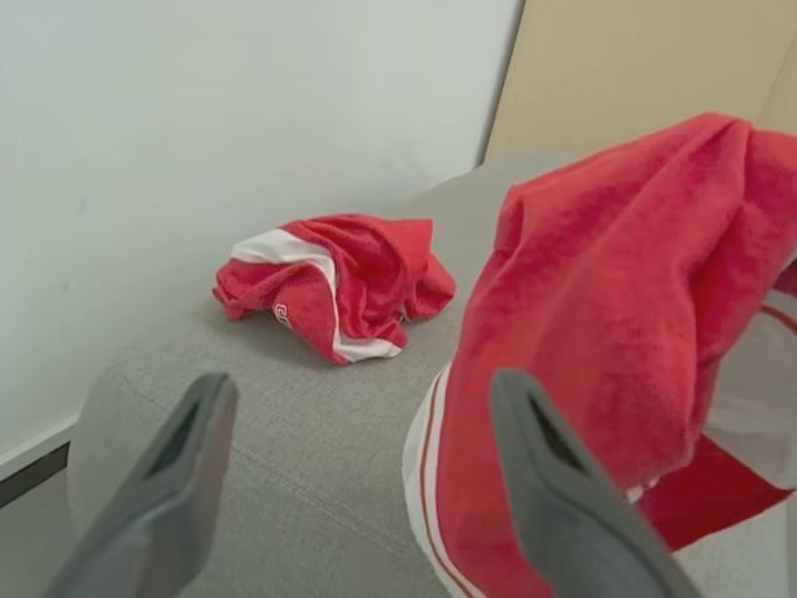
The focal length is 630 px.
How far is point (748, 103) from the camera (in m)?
1.386
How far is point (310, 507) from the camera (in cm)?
43.1
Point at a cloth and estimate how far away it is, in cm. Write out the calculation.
Pixel: (345, 274)
Edge pixels: (224, 307), (447, 272)
Size in the image = √((447 - 224)² + (307 - 272)²) = 226 px
Real size ≈ 19.4 cm
Distance from the camera = focal length · real size / size in the image = 630 · 19.4 / 226 = 54.1 cm
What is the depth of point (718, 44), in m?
1.374
